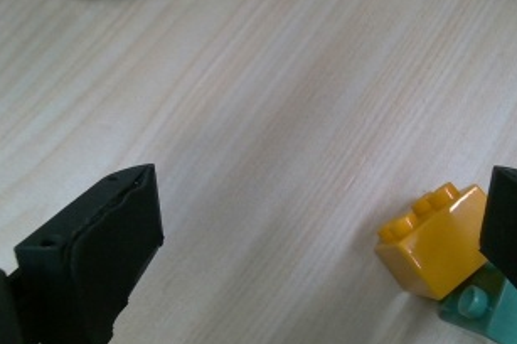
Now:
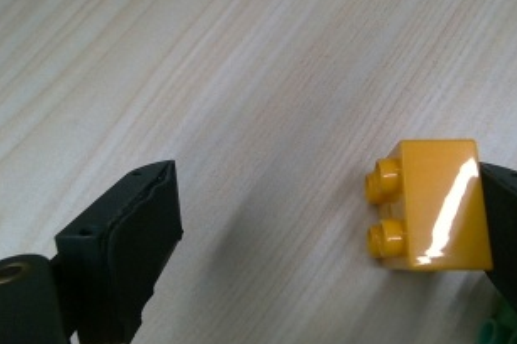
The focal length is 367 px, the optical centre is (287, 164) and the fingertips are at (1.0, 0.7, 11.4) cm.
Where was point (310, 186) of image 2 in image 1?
[313, 185]
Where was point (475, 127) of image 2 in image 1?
[453, 136]
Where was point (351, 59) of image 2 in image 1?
[348, 77]
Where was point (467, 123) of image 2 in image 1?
[446, 133]
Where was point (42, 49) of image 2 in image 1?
[77, 62]
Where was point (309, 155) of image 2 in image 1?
[312, 159]
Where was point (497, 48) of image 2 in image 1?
[473, 69]
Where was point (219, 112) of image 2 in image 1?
[235, 120]
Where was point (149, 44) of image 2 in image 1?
[172, 60]
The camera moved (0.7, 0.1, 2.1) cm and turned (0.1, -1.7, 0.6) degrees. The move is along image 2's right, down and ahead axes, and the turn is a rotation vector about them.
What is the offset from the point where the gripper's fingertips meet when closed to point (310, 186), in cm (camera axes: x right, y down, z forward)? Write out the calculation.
Same point in image 1: (313, 185)
Lens distortion: small
Without the rotation = (313, 185) rotated by (-0.1, 1.7, -0.6) degrees = (324, 185)
Shift in x = 324 − 310 = 14 px
Pixels from centre = 324 − 287 = 37 px
Depth = (focal length × move right − pixels from centre × move ahead) / shift = (367 × 0.7 − 37 × 2.1) / 14 = (256.9 − 77.7) / 14 = 179.2 / 14 = 12.8 cm
Right of the camera = (x − centre x) × depth / focal length = (310 − 287) × 12.8 / 367 = 0.8 cm
Down from the camera = (y − centre y) × depth / focal length = (186 − 164) × 12.8 / 367 = 0.8 cm
Offset = (right, down, depth) − fingertips = (0.8, 0.8, 12.8) − (1.0, 0.7, 11.4) = (-0.2, 0.1, 1.4) cm
Between the fingers? maybe
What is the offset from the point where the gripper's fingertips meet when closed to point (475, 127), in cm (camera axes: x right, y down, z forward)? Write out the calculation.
Same point in image 1: (453, 136)
Lens distortion: small
Without the rotation = (453, 136) rotated by (-0.1, 1.7, -0.6) degrees = (466, 134)
Shift in x = 466 − 475 = -9 px, too small to triangulate
Depth ≈ 12.6 cm
Right of the camera = (x − centre x) × depth / focal length = (475 − 287) × 12.6 / 367 = 6.5 cm
Down from the camera = (y − centre y) × depth / focal length = (127 − 164) × 12.6 / 367 = -1.3 cm
Offset = (right, down, depth) − fingertips = (6.5, -1.3, 12.6) − (1.0, 0.7, 11.4) = (5.5, -2.0, 1.2) cm
Between the fingers? no
